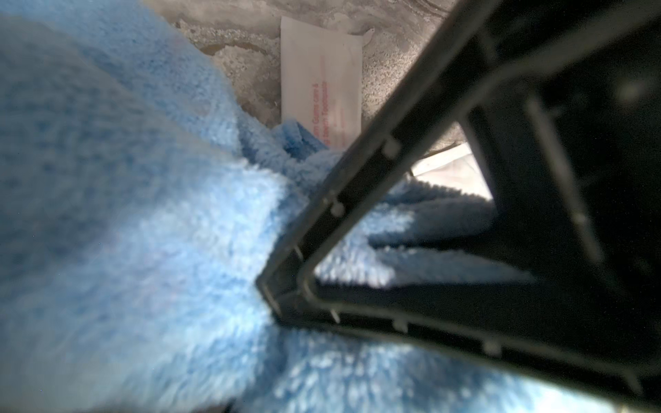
In this image, the depth of pixel x=356, y=106 is roughly 0.13 m.
In this image, the depth of pixel x=287, y=49 is roughly 0.13 m.
The estimated depth of pixel x=349, y=94 from the camera is 0.13 m.
